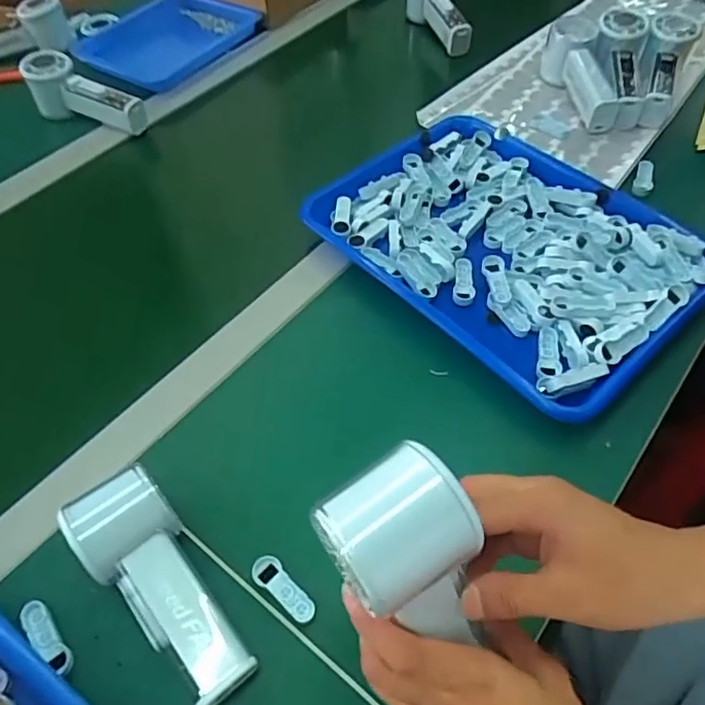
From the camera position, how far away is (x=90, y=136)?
66.4cm

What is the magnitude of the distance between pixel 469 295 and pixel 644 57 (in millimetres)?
422

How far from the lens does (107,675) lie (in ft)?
1.179

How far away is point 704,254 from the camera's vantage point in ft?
1.738

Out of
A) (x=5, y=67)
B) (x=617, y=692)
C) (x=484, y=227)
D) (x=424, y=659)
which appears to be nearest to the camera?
(x=424, y=659)

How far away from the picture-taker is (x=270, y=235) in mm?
1103

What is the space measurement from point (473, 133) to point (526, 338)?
0.907ft

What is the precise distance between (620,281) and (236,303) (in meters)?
0.760

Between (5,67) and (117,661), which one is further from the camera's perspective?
(5,67)

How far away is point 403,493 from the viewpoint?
0.251 metres

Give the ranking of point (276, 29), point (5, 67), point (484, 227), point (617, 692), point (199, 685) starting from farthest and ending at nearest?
point (276, 29)
point (5, 67)
point (484, 227)
point (617, 692)
point (199, 685)

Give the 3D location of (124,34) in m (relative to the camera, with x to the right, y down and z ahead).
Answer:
(-0.315, -0.441, 0.816)

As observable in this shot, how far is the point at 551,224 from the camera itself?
580 millimetres

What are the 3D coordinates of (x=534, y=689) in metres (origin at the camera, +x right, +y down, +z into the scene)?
(0.086, 0.159, 0.278)

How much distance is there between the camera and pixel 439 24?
797 mm

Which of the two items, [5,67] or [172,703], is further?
[5,67]

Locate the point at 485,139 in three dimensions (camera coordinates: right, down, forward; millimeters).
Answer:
(146, -234, 646)

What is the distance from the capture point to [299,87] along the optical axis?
3.104 ft

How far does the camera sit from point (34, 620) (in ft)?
1.220

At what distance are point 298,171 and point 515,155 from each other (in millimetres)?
526

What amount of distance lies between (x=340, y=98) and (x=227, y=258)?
1.131ft

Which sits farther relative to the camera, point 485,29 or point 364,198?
point 485,29

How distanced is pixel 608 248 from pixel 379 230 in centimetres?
21.5
